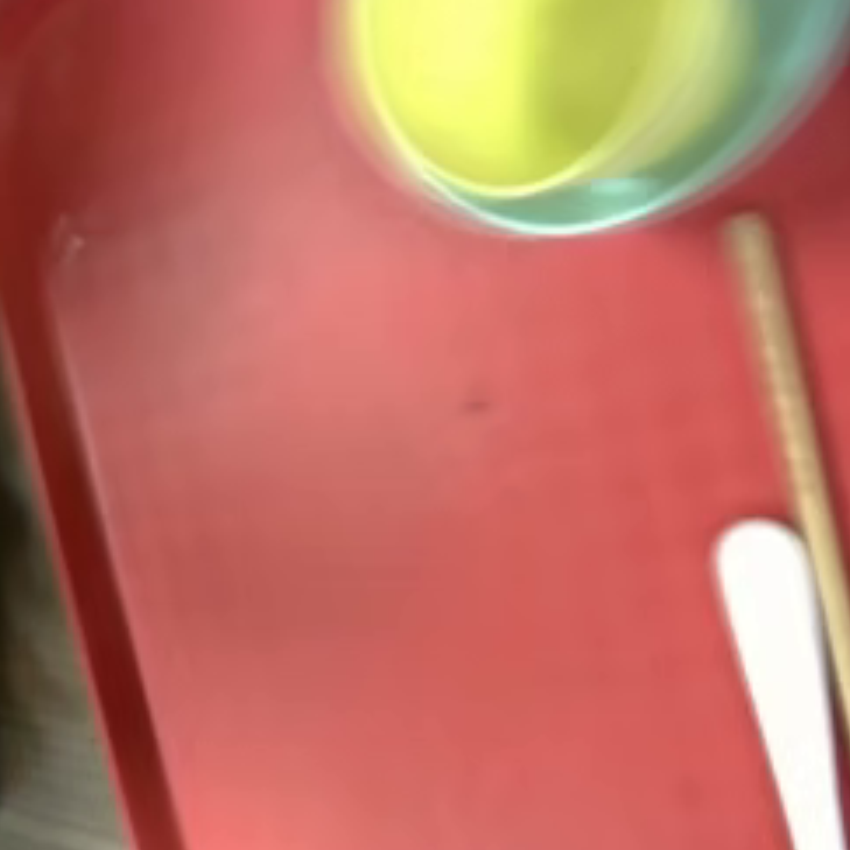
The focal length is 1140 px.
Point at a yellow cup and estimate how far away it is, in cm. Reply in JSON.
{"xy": [547, 64], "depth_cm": 22.3}
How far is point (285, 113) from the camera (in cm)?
35.7
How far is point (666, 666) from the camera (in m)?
0.324
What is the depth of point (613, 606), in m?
0.329
